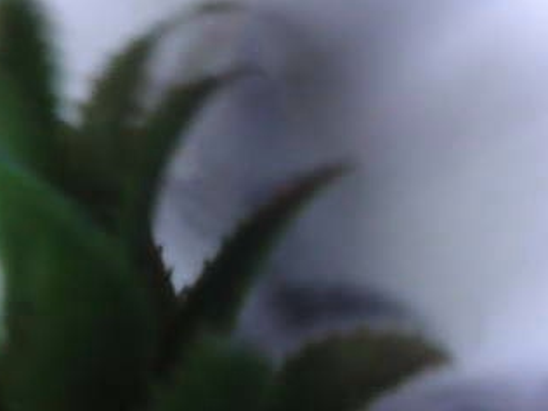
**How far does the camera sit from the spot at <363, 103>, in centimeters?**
Roughly 10.3 centimetres.

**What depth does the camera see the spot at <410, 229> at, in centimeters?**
Around 10.9 centimetres.

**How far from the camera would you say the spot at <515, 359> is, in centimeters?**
Roughly 11.0 centimetres.

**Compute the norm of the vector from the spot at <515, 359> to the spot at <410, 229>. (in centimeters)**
~2.3 centimetres

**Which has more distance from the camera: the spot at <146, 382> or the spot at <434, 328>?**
Probably the spot at <434, 328>.

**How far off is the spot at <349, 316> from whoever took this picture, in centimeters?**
Estimated at 12.3 centimetres.

